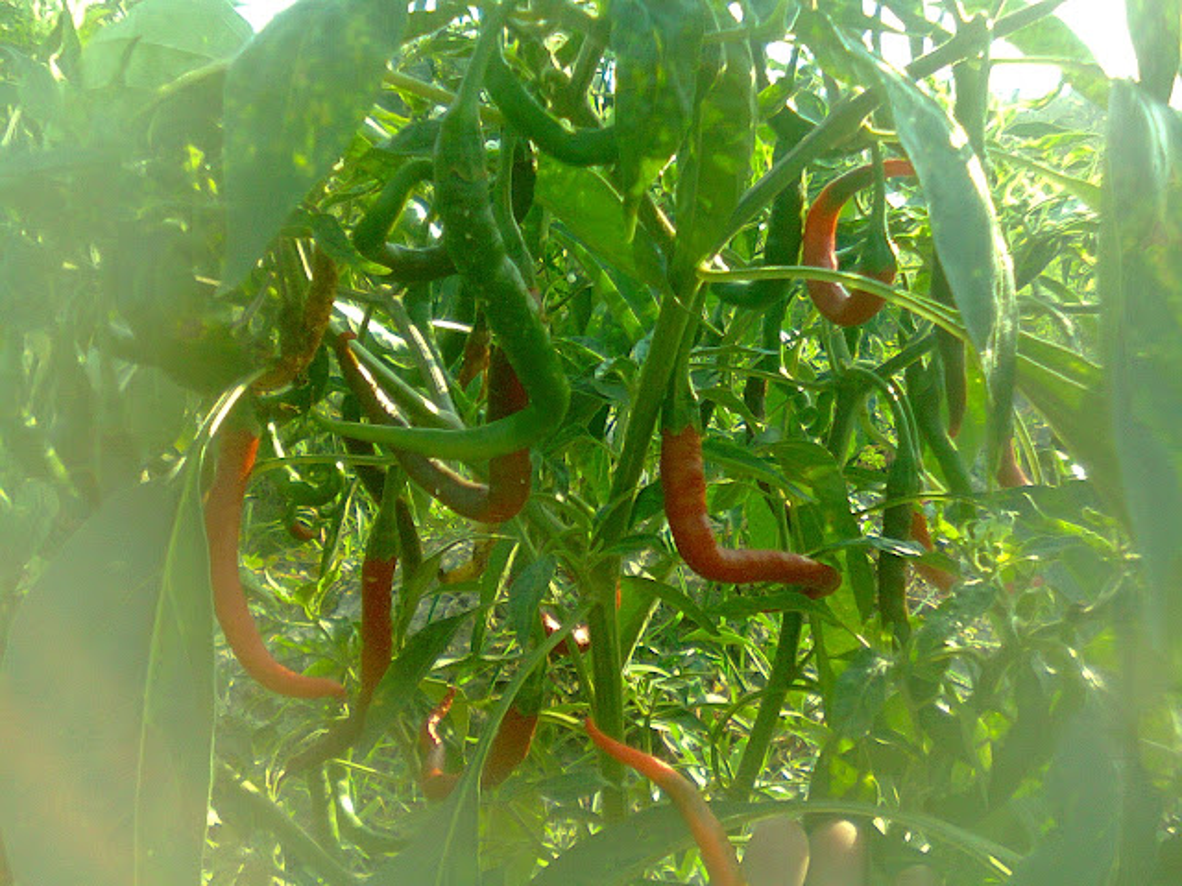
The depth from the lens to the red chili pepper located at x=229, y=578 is 62.1cm.
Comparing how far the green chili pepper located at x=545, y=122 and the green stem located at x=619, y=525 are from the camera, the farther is the green stem.
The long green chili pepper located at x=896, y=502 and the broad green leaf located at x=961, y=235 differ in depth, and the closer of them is the broad green leaf.
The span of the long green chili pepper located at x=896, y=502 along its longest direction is 10.1cm.
